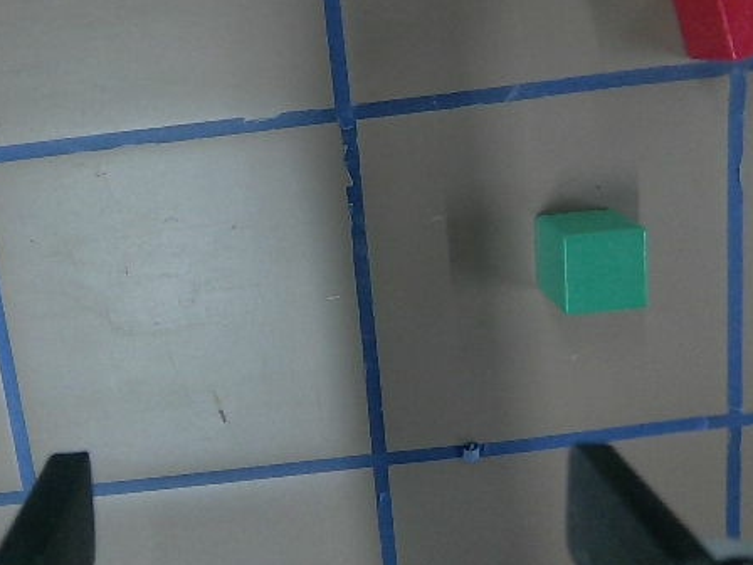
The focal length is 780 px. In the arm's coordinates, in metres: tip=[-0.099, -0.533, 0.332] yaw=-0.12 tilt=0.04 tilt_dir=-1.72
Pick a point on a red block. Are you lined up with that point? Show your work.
Red block: at (738, 5)
Where the gripper would land: (287, 190)
Offset right in the picture ≈ 0.246 m
Offset up in the picture ≈ 0.106 m
Picture right, in the arm's axes = (cos(yaw), sin(yaw)) = (cos(-0.12), sin(-0.12)) = (0.993, -0.120)
Picture up, in the arm's axes = (-sin(yaw), cos(yaw)) = (0.120, 0.993)
Move = offset right * picture right + offset up * picture up = 0.246 * (0.993, -0.120) + 0.106 * (0.120, 0.993) = (0.257, 0.076) m
Goal = tip + move = (-0.099, -0.533) + (0.257, 0.076) = (0.158, -0.457) m
Length of the move = sqrt(0.257^2 + 0.076^2) = 0.268 m
Lined up (within 0.02 m)? 0.268 >= 0.02, so no
